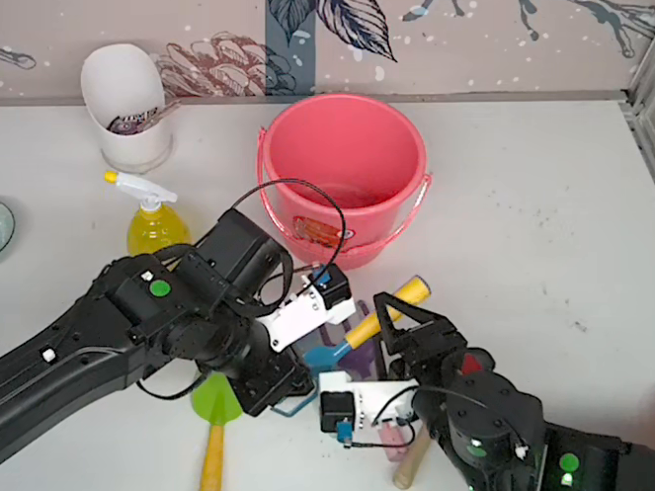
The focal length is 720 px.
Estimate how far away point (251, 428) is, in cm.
87.7
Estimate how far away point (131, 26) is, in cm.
118.3
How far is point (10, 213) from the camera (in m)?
1.02
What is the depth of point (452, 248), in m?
1.04
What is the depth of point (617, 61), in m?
1.24
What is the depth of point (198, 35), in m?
1.19
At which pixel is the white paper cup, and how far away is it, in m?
(120, 80), 1.081 m
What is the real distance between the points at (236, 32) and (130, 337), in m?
0.77
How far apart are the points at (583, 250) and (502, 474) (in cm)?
54.9
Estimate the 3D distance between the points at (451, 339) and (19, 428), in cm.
39.2
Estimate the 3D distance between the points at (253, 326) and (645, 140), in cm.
88.8
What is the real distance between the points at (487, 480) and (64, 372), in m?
0.35
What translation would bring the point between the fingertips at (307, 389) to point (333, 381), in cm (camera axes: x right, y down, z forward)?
2.0, -2.8, -6.3
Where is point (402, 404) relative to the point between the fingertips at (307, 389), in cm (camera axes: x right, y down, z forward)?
8.7, -0.3, -5.3
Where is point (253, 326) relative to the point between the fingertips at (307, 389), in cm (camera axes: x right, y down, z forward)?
-5.5, -8.5, -8.6
